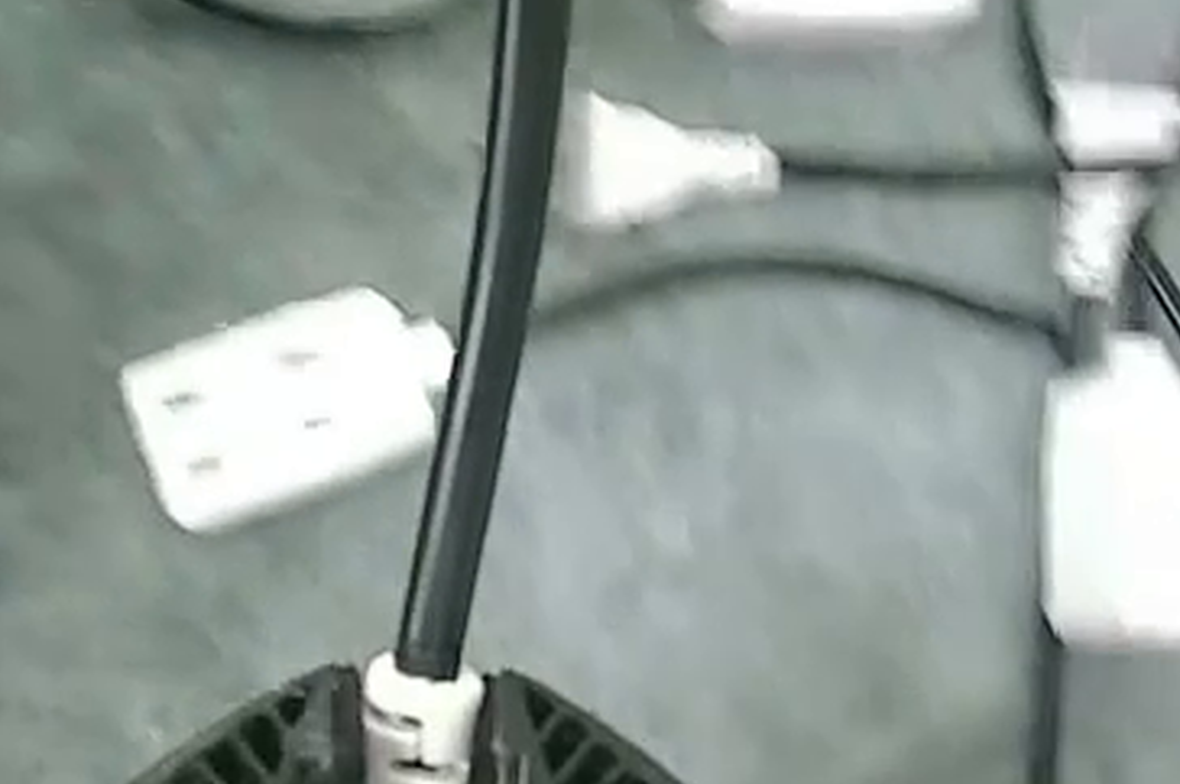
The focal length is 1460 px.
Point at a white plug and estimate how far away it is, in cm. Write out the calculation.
Position in the image: (303, 400)
Endpoints: (266, 317), (330, 490)
Span in pixels = √((330 − 266)² + (490 − 317)²) = 184 px
Real span ≈ 3.2 cm
Distance from the camera = focal length × real span ÷ span in pixels = 1460 × 3.2 ÷ 184 = 25.4 cm
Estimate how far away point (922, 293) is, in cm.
29.7
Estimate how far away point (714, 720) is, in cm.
28.6
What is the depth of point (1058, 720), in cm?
29.8
